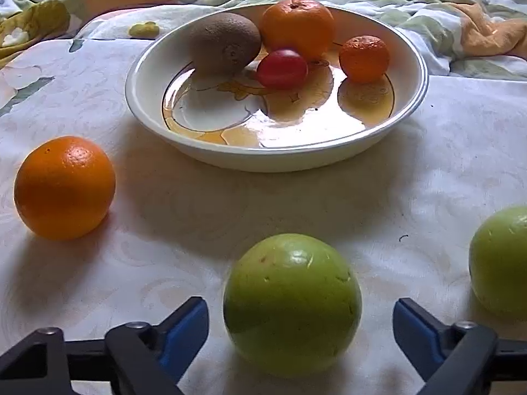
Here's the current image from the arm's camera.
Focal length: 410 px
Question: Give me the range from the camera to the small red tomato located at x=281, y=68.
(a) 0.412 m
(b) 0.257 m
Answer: (b)

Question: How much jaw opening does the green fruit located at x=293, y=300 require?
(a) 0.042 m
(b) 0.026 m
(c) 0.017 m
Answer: (a)

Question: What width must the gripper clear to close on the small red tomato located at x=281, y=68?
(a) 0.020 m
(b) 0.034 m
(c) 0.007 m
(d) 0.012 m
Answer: (b)

